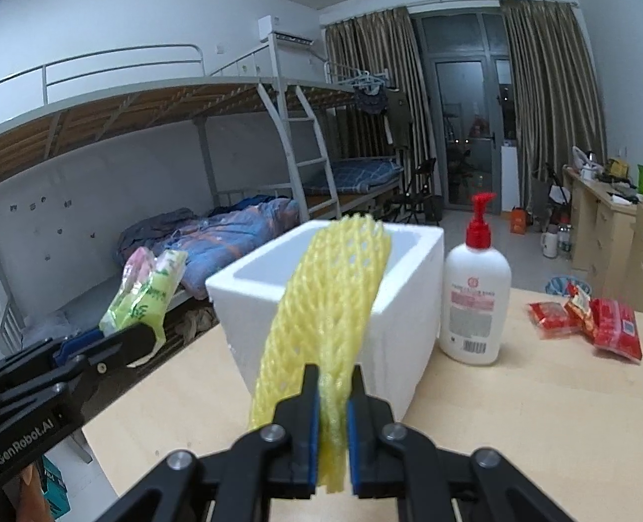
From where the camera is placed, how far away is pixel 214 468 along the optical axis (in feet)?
0.204

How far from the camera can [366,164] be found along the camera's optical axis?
3.480 meters

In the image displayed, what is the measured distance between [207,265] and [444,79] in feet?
11.385

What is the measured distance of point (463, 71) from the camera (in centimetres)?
286.9

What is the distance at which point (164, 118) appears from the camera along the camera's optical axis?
6.243 ft

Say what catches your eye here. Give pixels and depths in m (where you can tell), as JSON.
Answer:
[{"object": "yellow foam net sleeve", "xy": [331, 315]}, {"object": "white lotion bottle", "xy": [478, 300], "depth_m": 0.287}]

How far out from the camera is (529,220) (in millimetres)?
2713

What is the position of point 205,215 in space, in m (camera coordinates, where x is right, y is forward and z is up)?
(-0.986, 2.463, 0.402)

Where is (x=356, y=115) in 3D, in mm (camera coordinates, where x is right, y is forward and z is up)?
(441, 3705, 1935)

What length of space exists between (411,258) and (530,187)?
3.306 meters

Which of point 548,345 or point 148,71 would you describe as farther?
point 148,71

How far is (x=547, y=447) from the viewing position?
188 millimetres

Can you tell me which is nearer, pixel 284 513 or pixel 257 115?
pixel 284 513

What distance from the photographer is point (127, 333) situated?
5.30 inches

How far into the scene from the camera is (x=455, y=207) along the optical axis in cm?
361.9

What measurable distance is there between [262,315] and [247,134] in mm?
2980

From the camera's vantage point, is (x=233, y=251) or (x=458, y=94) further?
(x=458, y=94)

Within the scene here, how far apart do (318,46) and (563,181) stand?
3.405 m
